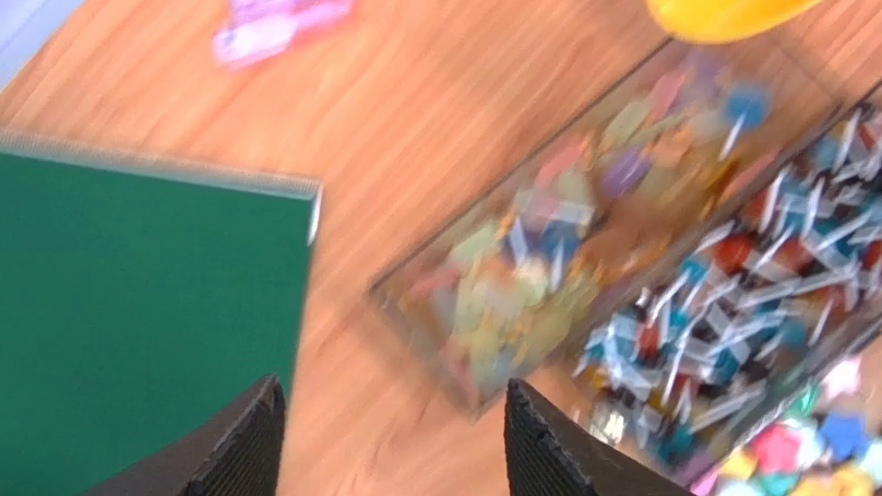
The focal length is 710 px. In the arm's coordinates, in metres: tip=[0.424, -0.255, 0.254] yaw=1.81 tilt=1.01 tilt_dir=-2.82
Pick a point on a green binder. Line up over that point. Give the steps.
Green binder: pixel (15, 330)
Going straight down, the gripper lands at: (451, 393)
Error right in the image ≈ -0.231 m
Error up in the image ≈ 0.029 m
Image right, in the arm's axes = (cos(yaw), sin(yaw)) = (cos(1.81), sin(1.81)) = (-0.237, 0.972)
Image up, in the arm's axes = (-sin(yaw), cos(yaw)) = (-0.972, -0.237)
Move = error right × image right + error up × image up = -0.231 × (-0.237, 0.972) + 0.029 × (-0.972, -0.237) = (0.027, -0.231) m
Goal = tip + move = (0.424, -0.255) + (0.027, -0.231) = (0.451, -0.486) m
Length of the move = √(0.027² + (-0.231)²) = 0.233 m
Already lined up (within 0.02 m)? 0.233 ≥ 0.02, so no
